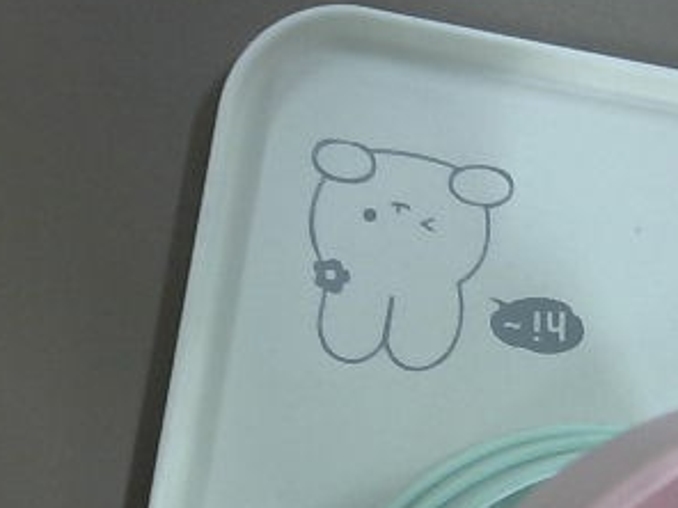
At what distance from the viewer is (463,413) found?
31.2 centimetres

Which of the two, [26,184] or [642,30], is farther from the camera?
[642,30]

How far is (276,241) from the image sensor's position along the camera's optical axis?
0.993ft

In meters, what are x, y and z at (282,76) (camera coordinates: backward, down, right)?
(-0.302, -0.050, -0.016)

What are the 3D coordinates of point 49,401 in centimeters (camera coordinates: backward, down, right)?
(-29.2, 4.1, -8.0)

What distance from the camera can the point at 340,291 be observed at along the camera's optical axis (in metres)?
0.306

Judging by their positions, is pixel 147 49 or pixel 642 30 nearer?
pixel 147 49

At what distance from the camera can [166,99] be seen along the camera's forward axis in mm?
299

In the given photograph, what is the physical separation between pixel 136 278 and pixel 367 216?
6.8 cm

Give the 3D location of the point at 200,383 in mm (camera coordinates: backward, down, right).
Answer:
(-297, 36, -39)

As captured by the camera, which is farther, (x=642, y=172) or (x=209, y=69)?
(x=642, y=172)

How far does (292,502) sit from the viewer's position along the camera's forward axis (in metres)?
0.302

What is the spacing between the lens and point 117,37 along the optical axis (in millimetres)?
297

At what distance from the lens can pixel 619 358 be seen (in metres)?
0.320

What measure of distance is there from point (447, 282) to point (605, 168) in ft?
0.193

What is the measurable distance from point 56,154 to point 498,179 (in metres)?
0.127

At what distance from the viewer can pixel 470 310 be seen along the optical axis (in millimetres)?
312

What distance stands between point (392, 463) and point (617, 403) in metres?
0.070

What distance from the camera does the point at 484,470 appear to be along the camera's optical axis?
0.920 feet

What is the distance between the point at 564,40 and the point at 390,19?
2.16 inches

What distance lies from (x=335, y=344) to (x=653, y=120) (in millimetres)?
117
